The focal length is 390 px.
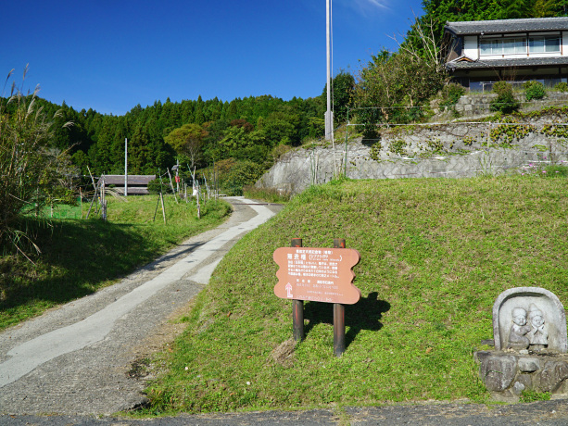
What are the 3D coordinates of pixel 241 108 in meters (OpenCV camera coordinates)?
(-8.28, -20.30, 75.95)

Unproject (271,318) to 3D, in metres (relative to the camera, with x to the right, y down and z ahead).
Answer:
(-0.21, 1.70, 6.31)

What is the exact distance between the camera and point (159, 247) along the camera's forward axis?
1276 centimetres

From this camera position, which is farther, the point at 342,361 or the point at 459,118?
the point at 459,118

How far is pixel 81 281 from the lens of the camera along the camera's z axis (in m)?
9.16

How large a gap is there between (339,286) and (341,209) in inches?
157

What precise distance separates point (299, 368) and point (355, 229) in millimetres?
3809

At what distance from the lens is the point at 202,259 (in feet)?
37.1

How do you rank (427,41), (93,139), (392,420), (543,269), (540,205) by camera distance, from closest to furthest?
(392,420)
(543,269)
(540,205)
(427,41)
(93,139)

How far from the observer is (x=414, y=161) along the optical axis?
1646 centimetres

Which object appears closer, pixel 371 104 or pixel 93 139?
pixel 371 104

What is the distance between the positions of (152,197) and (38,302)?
1681 centimetres

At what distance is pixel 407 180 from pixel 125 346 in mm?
8775

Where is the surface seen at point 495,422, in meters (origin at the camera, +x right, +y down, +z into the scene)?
(1.98, 1.97, 3.62)

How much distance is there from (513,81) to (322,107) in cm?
2516

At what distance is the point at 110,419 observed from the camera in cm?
402

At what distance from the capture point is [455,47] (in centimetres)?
2741

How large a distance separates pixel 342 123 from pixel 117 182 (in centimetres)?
2983

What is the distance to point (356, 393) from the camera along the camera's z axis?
440 cm

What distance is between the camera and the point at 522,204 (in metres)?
8.20

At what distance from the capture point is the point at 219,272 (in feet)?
28.5

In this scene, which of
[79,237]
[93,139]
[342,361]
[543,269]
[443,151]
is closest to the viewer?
[342,361]

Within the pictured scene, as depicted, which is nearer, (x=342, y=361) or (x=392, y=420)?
(x=392, y=420)
